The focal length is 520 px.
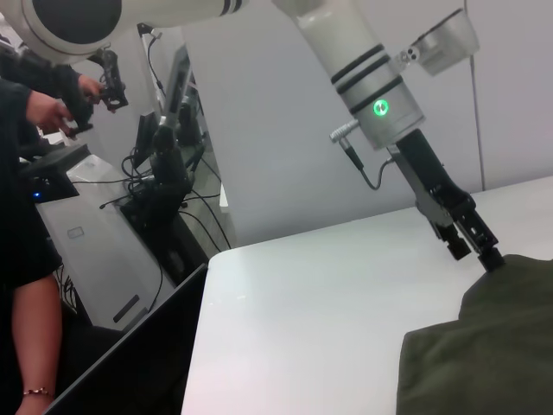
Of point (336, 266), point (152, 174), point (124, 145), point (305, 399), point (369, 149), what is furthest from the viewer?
point (124, 145)

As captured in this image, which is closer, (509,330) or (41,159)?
(509,330)

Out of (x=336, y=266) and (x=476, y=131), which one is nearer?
(x=336, y=266)

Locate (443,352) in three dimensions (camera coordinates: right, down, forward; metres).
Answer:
(0.140, 0.123, 0.454)

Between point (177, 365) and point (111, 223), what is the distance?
105.0cm

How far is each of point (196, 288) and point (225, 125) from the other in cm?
23.9

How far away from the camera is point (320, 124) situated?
30.19 inches

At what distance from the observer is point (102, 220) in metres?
1.639

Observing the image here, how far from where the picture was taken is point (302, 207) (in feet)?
2.671

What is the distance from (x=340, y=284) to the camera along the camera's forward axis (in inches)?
24.16

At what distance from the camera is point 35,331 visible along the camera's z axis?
94.7 centimetres

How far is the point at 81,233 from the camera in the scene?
1.652 metres

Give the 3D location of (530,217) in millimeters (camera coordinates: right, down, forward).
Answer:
(316, 11, 669)

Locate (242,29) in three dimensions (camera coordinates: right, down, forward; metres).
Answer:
(-0.053, -0.245, 0.719)

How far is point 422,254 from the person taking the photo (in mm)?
640

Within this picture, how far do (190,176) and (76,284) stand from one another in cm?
53.0

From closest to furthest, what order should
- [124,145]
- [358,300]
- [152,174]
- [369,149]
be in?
[358,300]
[369,149]
[152,174]
[124,145]

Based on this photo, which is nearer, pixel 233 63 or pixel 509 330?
pixel 509 330

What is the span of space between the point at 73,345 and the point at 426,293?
2.388ft

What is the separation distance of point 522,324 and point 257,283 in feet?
1.040

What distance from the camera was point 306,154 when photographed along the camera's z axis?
783 mm

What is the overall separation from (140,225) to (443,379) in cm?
135.2

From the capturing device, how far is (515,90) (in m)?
0.764
